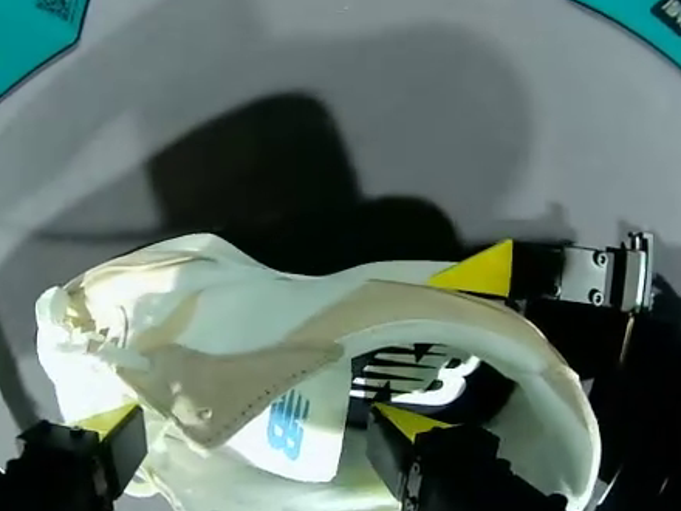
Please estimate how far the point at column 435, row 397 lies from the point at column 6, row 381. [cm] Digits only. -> 45.5
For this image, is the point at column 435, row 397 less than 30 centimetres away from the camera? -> Yes
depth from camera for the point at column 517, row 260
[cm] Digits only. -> 11.1
